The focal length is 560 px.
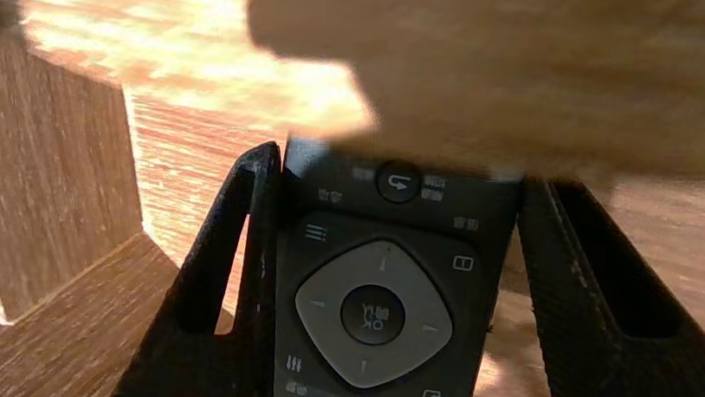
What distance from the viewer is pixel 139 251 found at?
0.739 ft

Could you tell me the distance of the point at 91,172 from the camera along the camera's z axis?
0.643ft

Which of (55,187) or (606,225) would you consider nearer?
(606,225)

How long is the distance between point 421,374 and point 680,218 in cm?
8.2

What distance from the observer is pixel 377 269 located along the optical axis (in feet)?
0.35

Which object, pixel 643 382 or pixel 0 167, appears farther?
pixel 0 167

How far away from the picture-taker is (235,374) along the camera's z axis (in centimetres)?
6.9

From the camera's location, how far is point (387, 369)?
10.9 centimetres

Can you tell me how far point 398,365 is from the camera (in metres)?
0.11

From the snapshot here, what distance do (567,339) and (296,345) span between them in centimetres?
5.0

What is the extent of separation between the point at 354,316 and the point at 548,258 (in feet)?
0.12

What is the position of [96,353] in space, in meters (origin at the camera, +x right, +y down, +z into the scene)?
(-0.090, 0.054, 0.196)

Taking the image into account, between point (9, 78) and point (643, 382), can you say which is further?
point (9, 78)

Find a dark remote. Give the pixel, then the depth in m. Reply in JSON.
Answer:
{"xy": [382, 300], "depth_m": 0.107}

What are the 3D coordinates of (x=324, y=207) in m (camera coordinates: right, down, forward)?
(-0.006, 0.002, 0.107)

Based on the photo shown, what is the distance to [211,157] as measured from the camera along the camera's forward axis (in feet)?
0.65

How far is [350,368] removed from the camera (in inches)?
4.33

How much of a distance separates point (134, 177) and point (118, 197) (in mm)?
10
